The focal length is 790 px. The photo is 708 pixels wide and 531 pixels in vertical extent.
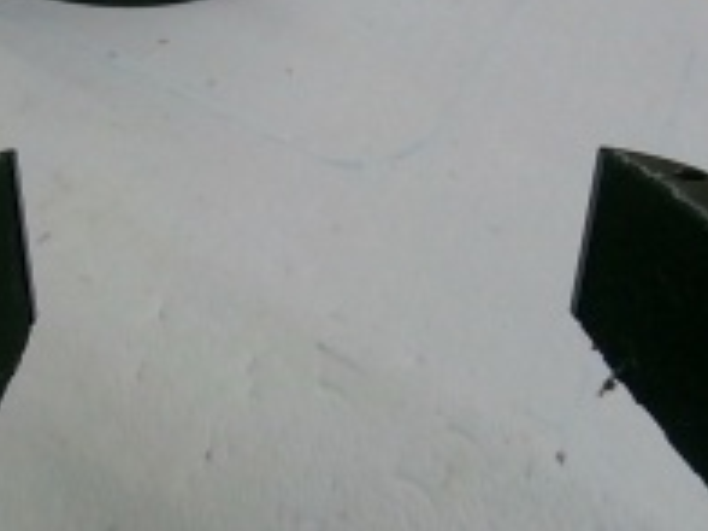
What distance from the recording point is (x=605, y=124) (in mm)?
294

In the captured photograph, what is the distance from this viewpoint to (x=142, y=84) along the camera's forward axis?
262 mm

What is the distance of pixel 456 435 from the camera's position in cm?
20.1

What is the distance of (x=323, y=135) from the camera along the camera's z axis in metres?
0.263

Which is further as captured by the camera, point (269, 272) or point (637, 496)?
point (269, 272)

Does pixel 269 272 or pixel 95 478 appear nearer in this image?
pixel 95 478

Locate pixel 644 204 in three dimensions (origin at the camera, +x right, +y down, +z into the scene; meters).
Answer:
(0.035, -0.008, 0.101)

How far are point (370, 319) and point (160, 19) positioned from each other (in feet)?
0.492

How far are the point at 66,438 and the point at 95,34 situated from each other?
0.162m

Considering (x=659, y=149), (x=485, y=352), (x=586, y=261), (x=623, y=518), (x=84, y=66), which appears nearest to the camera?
(x=586, y=261)

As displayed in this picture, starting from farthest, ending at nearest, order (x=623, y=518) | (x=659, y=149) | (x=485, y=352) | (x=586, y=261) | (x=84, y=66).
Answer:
(x=659, y=149) → (x=84, y=66) → (x=485, y=352) → (x=623, y=518) → (x=586, y=261)

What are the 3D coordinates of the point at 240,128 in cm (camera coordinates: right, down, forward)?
(-3.8, -4.6, 25.7)

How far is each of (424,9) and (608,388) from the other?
17.6 centimetres

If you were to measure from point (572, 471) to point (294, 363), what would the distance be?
0.236ft

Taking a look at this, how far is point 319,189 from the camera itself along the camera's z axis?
0.246 m

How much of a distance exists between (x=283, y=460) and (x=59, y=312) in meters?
0.070

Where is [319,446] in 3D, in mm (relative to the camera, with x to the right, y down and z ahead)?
(-9, 43, 191)

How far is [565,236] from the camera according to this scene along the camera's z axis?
0.253m

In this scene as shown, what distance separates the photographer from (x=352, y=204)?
9.63 inches

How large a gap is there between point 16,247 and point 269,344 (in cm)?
10.8

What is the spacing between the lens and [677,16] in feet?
1.156

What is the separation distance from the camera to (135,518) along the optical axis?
0.557ft

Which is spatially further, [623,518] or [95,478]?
[623,518]
